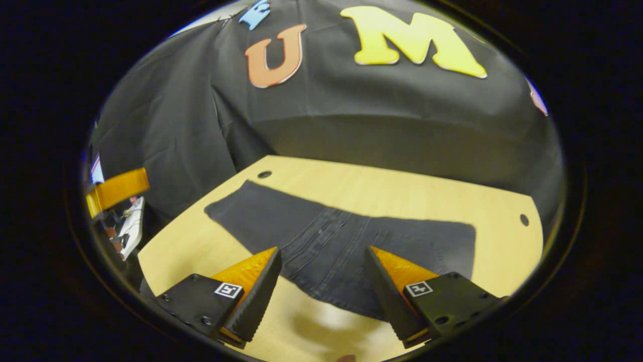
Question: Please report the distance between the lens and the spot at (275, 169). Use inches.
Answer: 23.8

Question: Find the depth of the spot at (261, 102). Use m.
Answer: 0.545

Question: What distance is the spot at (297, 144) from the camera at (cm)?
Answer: 61.9

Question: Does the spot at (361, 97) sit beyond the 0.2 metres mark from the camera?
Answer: Yep.

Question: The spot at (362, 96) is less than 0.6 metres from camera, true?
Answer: Yep.

